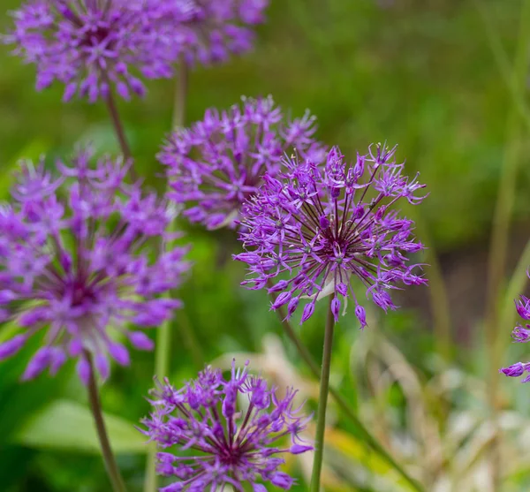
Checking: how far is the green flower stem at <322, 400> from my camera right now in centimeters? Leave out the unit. 38.2
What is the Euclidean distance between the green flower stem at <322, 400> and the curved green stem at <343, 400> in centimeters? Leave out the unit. 6.3
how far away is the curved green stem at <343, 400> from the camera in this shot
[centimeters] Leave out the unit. 44.3
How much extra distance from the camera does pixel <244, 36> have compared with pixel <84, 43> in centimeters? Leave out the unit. 11.4
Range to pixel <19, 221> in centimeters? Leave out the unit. 39.1
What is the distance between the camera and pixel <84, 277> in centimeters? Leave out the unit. 39.9
